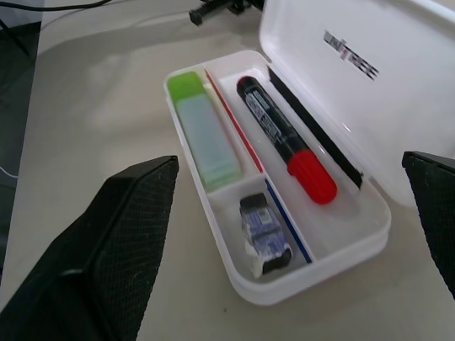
Question: Going sideways from the right border of the picture to the red marker at (x=304, y=166), would the path cross the green marker at (x=216, y=160)'s horizontal position?
Answer: no

Question: Which way in the image would the red marker at (x=304, y=166) need to slide to cover the green marker at (x=216, y=160), left or right?
Answer: left

